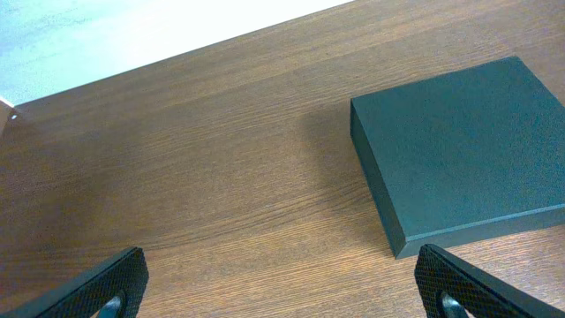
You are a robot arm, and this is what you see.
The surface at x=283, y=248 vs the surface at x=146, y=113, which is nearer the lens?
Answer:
surface at x=283, y=248
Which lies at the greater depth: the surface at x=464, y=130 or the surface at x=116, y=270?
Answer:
surface at x=464, y=130
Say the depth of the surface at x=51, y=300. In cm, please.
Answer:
6.0
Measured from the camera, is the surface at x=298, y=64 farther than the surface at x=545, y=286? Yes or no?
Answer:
yes
